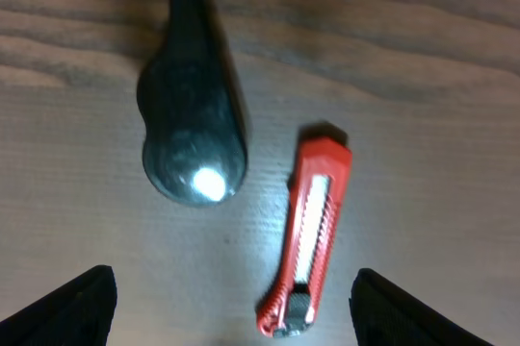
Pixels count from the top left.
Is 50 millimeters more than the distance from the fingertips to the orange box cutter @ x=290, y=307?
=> No.
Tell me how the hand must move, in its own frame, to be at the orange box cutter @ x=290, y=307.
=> 38 millimeters right, then 89 millimeters down, then 68 millimeters forward.
